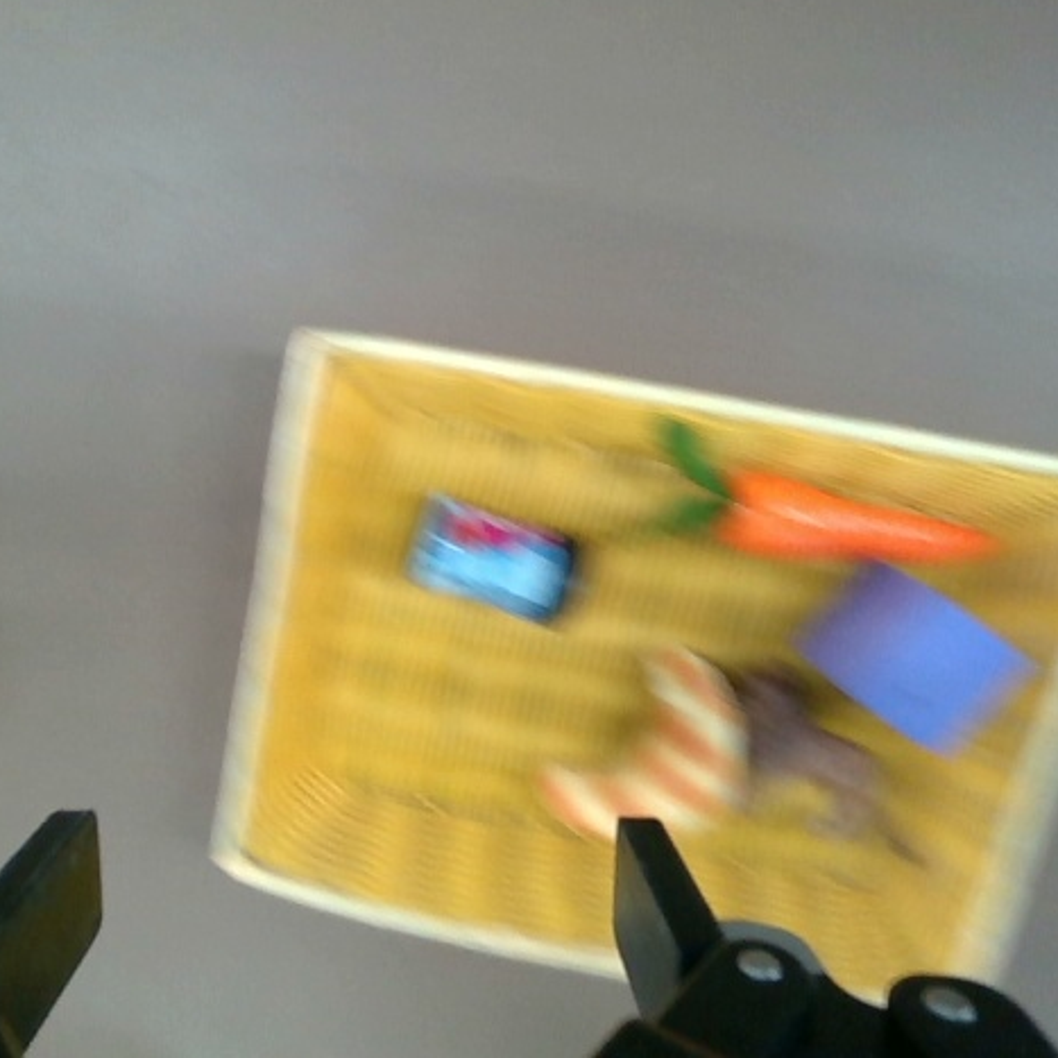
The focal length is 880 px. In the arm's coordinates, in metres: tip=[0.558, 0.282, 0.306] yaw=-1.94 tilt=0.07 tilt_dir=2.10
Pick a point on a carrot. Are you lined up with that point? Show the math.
Carrot: pixel (778, 515)
Where the gripper would land: (422, 548)
Gap right in the picture ≈ 0.172 m
Gap up in the picture ≈ 0.013 m
Picture right, in the arm's axes = (cos(yaw), sin(yaw)) = (cos(-1.94), sin(-1.94)) = (-0.361, -0.933)
Picture up, in the arm's axes = (-sin(yaw), cos(yaw)) = (0.933, -0.361)
Move = gap right · picture right + gap up · picture up = 0.172 · (-0.361, -0.933) + 0.013 · (0.933, -0.361) = (-0.050, -0.165) m
New position = tip + move = (0.558, 0.282) + (-0.050, -0.165) = (0.508, 0.117) m
Length of the move = √((-0.050)² + (-0.165)²) = 0.172 m
Lined up (within 0.02 m)? 0.172 ≥ 0.02, so no
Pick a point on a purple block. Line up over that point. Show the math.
Purple block: pixel (896, 644)
Where the gripper would land: (422, 548)
Gap right in the picture ≈ 0.221 m
Gap up in the picture ≈ -0.044 m
Picture right, in the arm's axes = (cos(yaw), sin(yaw)) = (cos(-1.94), sin(-1.94)) = (-0.361, -0.933)
Picture up, in the arm's axes = (-sin(yaw), cos(yaw)) = (0.933, -0.361)
Move = gap right · picture right + gap up · picture up = 0.221 · (-0.361, -0.933) + (-0.044) · (0.933, -0.361) = (-0.121, -0.190) m
New position = tip + move = (0.558, 0.282) + (-0.121, -0.190) = (0.437, 0.092) m
Length of the move = √((-0.121)² + (-0.190)²) = 0.225 m
Lined up before moving (within 0.02 m)? 0.225 ≥ 0.02, so no
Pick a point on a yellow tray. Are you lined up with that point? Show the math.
Yellow tray: pixel (402, 712)
Where the gripper would land: (422, 548)
Gap right in the picture ≈ -0.014 m
Gap up in the picture ≈ -0.104 m
Picture right, in the arm's axes = (cos(yaw), sin(yaw)) = (cos(-1.94), sin(-1.94)) = (-0.361, -0.933)
Picture up, in the arm's axes = (-sin(yaw), cos(yaw)) = (0.933, -0.361)
Move = gap right · picture right + gap up · picture up = -0.014 · (-0.361, -0.933) + (-0.104) · (0.933, -0.361) = (-0.092, 0.051) m
New position = tip + move = (0.558, 0.282) + (-0.092, 0.051) = (0.466, 0.333) m
Length of the move = √((-0.092)² + 0.051²) = 0.105 m
Lined up (within 0.02 m)? 0.105 ≥ 0.02, so no
